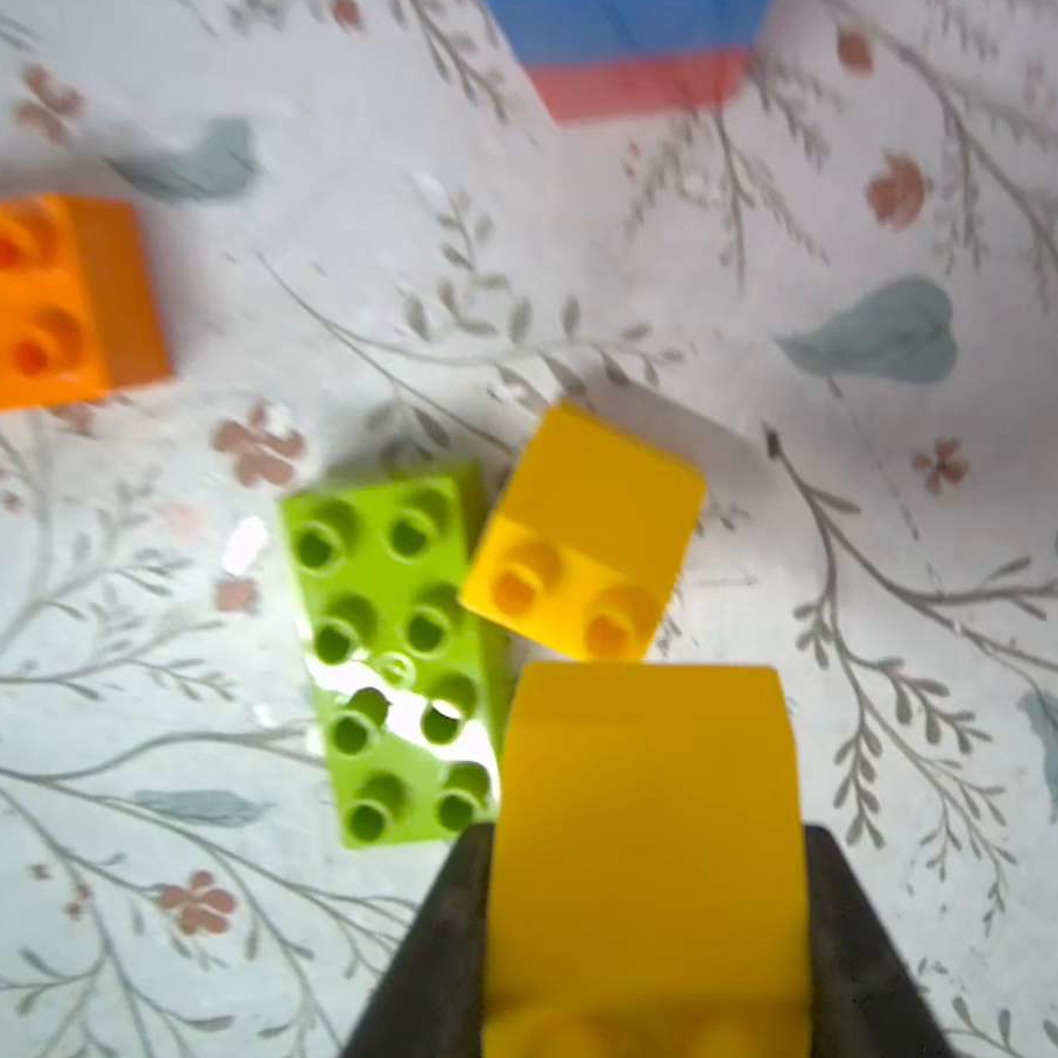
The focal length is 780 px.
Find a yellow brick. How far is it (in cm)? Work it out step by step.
Pixel: (650, 897)
Endpoints: (488, 903), (806, 903)
Size in pixels = 806 - 488 = 318 px
Physical size ≈ 3.1 cm
Depth = focal length * physical size / size in pixels = 780 * 3.1 / 318 = 7.6 cm
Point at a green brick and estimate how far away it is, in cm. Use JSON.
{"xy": [410, 674], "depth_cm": 13.9}
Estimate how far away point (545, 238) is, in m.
0.15
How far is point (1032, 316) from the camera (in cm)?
14.9
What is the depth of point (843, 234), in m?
0.15
